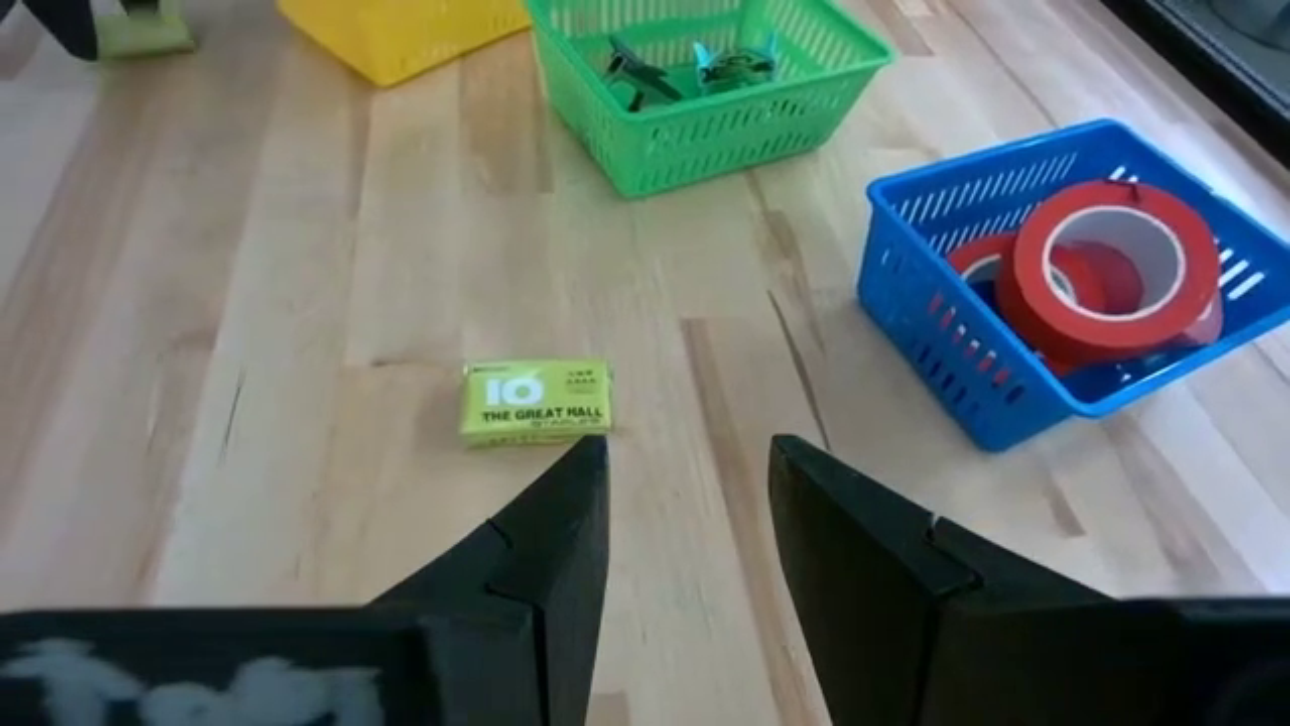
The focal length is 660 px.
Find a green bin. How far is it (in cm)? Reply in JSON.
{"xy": [674, 144], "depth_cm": 29.5}
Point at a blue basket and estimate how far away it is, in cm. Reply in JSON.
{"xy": [964, 198], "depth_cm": 28.4}
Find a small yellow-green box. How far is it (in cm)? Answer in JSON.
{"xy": [535, 402], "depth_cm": 23.0}
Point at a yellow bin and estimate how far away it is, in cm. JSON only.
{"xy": [392, 37], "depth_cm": 32.5}
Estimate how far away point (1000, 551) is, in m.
0.069
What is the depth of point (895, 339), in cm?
27.7
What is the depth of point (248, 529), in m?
0.207
